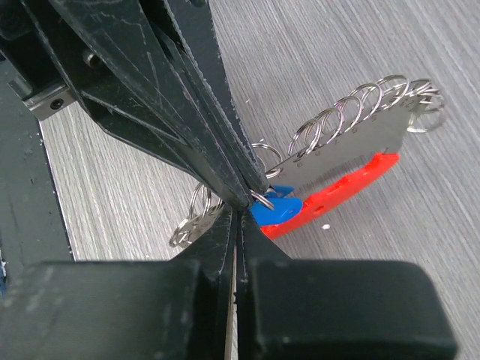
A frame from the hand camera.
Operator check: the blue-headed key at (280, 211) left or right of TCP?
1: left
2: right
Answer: 2
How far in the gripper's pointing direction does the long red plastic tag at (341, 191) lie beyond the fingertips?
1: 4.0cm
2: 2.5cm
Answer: 2
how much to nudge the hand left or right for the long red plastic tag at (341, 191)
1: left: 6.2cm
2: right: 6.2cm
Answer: 2
